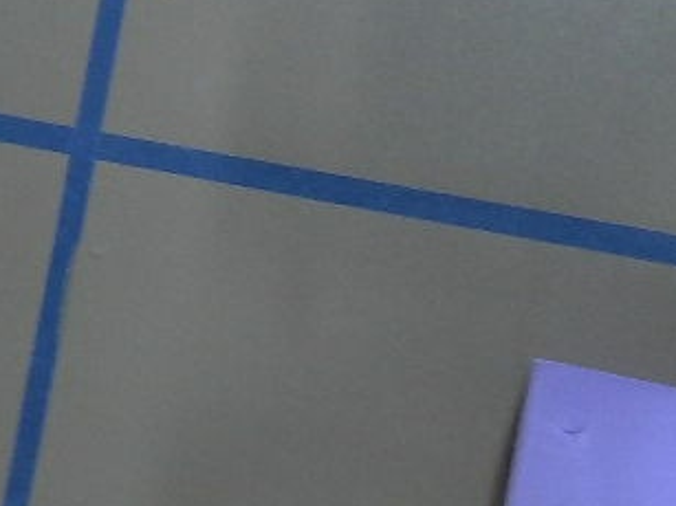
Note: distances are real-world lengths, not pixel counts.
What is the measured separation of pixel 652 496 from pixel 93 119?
0.762 feet

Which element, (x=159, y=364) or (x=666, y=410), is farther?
(x=159, y=364)

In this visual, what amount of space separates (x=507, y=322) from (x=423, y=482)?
6.2 centimetres

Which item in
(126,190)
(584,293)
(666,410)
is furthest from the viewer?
(126,190)

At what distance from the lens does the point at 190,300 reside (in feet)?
1.187

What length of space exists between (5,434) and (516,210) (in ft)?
0.657

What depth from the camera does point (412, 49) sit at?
35.8cm

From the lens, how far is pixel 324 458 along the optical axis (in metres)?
0.349

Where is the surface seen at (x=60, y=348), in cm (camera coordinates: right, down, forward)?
(-10.1, 3.5, 36.8)

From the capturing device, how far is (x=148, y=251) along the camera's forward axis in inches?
14.40

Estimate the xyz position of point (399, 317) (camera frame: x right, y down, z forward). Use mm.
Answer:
(21, 23, 350)

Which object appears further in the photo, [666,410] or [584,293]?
[584,293]

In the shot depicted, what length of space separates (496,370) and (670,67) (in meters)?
0.117

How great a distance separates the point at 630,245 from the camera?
340 mm

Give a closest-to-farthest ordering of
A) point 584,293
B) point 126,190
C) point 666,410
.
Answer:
1. point 666,410
2. point 584,293
3. point 126,190

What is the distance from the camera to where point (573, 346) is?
340 mm

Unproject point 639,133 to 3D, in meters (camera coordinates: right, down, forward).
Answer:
(0.101, -0.040, 0.344)

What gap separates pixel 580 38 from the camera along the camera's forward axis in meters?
0.350

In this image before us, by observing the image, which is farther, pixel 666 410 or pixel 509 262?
pixel 509 262

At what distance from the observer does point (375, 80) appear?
1.179 ft

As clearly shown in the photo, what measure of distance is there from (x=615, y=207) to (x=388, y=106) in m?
0.085

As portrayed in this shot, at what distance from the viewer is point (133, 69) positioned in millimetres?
374

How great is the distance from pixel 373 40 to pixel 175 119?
0.250ft
